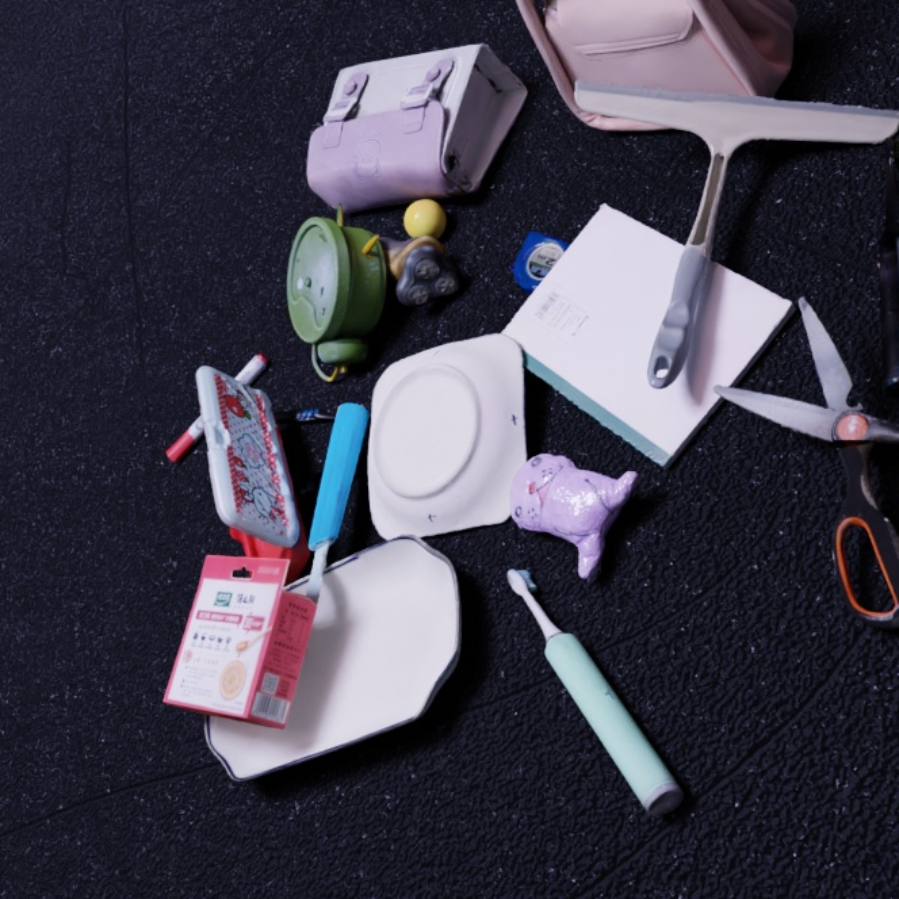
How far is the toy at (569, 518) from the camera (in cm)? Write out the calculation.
Edge pixels: (634, 471), (585, 579)
True size parallel to the image plane: about 8.8 cm
Size in pixels = sqrt((634 - 585)^2 + (579 - 471)^2) = 119 px
Focal length: about 1240 px
Depth = focal length * true size / size in pixels = 1240 * 8.8 / 119 = 91.7 cm
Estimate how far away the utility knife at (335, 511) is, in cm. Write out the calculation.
Edge pixels: (355, 403), (307, 595)
True size parallel to the image plane: about 16.9 cm
Size in pixels = sqrt((355 - 307)^2 + (595 - 403)^2) = 198 px
Depth = focal length * true size / size in pixels = 1240 * 16.9 / 198 = 105.8 cm
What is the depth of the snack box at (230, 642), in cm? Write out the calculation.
Edge pixels: (264, 558), (224, 717)
True size parallel to the image plane: about 13.3 cm
Size in pixels = sqrt((264 - 224)^2 + (717 - 558)^2) = 164 px
Depth = focal length * true size / size in pixels = 1240 * 13.3 / 164 = 100.6 cm
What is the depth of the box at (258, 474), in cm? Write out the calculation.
Edge pixels: (244, 384), (287, 581)
True size parallel to the image plane: about 18.0 cm
Size in pixels = sqrt((287 - 244)^2 + (581 - 384)^2) = 202 px
Depth = focal length * true size / size in pixels = 1240 * 18.0 / 202 = 110.5 cm
